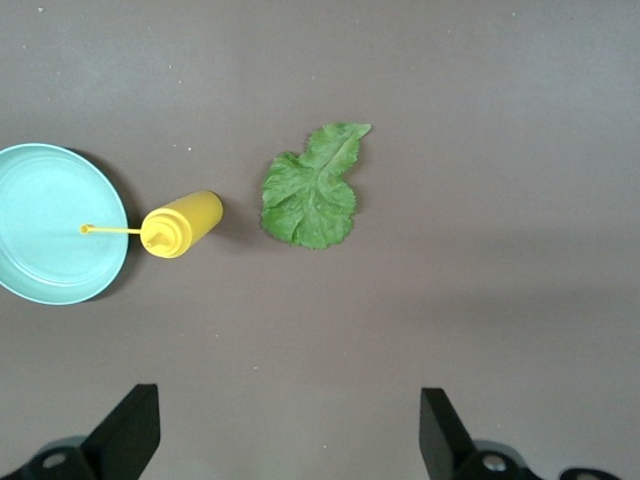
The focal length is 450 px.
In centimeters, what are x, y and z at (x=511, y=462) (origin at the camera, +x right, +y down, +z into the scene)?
(4.5, 5.3, 10.5)

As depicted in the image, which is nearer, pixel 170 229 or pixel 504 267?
pixel 170 229

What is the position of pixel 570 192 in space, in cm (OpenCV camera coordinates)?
(30.2, -5.7, 53.1)

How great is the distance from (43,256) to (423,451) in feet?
1.872

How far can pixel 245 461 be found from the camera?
0.631 metres

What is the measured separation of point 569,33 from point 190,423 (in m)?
0.681

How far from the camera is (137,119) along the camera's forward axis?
52.6cm

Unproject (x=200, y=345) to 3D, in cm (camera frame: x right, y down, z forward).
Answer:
(-15.8, 14.0, 59.2)

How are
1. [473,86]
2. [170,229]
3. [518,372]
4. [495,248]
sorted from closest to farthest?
[170,229] < [473,86] < [495,248] < [518,372]

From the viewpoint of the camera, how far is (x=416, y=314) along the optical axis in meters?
0.573

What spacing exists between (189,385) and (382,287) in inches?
11.58

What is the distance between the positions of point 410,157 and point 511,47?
0.165 m

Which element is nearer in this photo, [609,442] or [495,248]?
[495,248]

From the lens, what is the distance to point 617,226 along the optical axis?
1.767 ft

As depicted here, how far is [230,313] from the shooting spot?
580 mm

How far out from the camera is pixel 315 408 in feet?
1.995

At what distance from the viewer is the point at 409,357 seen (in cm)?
58.6

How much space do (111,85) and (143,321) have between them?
0.297m

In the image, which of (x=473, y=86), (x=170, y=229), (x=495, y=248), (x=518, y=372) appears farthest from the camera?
(x=518, y=372)

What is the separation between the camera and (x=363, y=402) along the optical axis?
604 mm

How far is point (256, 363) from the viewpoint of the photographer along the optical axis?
1.953ft

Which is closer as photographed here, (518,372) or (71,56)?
(71,56)

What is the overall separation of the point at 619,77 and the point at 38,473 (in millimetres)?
618
